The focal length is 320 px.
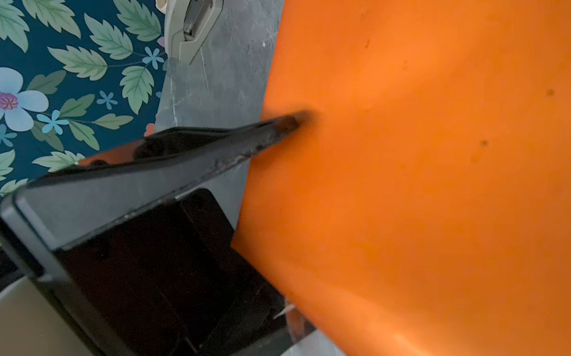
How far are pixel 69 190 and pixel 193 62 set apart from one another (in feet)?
1.26

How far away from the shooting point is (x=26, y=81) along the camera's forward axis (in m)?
0.58

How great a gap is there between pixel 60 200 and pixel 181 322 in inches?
2.41

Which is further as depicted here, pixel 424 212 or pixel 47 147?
pixel 47 147

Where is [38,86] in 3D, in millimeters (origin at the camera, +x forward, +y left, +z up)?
(584, 388, 133)

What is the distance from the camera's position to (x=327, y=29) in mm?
97

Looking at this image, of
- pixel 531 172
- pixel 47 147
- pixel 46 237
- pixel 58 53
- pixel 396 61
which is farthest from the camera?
pixel 47 147

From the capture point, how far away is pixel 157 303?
0.13 meters

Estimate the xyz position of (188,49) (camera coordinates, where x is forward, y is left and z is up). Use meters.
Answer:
(0.436, 0.118, 0.152)

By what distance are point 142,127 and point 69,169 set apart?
598 mm

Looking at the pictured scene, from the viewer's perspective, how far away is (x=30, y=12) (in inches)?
21.52

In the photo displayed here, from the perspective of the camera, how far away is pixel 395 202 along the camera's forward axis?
0.06 meters

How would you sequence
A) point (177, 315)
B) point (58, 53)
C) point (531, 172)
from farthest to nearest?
point (58, 53), point (177, 315), point (531, 172)

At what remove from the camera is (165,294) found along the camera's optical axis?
5.32 inches

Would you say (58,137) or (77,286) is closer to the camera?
(77,286)

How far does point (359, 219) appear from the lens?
0.238 feet

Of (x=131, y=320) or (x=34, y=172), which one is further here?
(x=34, y=172)

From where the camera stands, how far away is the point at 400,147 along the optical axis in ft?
0.22

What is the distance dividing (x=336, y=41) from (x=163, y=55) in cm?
61.1

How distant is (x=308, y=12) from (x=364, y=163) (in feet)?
0.19

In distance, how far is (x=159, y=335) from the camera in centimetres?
12.4

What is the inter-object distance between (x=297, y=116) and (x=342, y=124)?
0.02m

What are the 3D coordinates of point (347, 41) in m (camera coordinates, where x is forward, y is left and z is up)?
(0.089, -0.018, 0.036)
